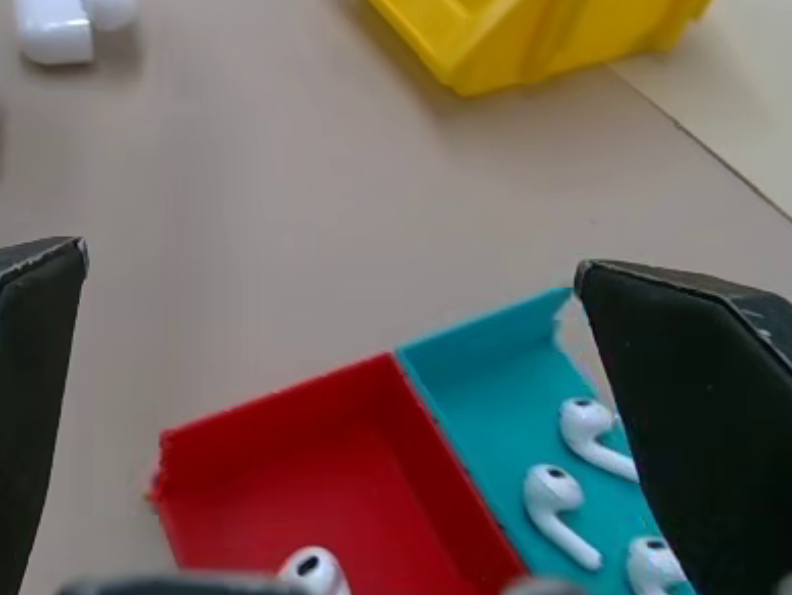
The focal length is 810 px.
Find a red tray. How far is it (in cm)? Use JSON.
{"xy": [336, 461], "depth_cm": 23.8}
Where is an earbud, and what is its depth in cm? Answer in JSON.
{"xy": [554, 492], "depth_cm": 22.9}
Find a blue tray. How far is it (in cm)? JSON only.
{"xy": [495, 380], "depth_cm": 26.3}
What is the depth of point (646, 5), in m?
0.370
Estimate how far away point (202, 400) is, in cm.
24.9
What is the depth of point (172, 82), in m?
0.351
